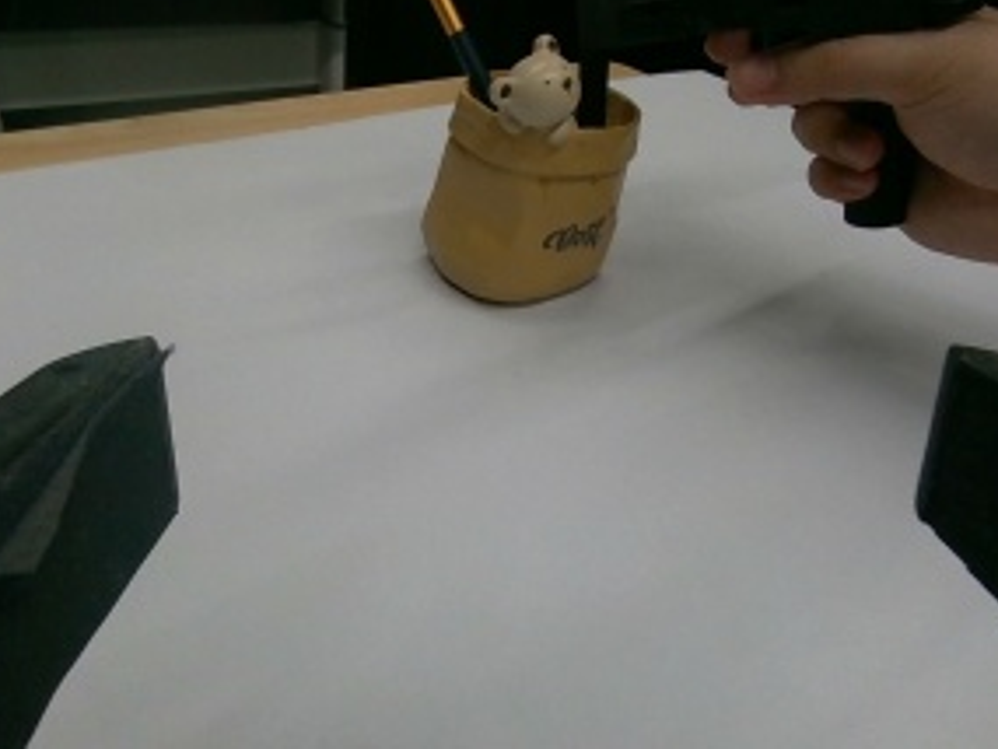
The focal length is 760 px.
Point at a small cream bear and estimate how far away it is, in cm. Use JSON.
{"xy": [537, 92], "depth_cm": 26.3}
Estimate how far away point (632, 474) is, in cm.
25.2
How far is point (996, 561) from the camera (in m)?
0.08
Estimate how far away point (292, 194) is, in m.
0.38
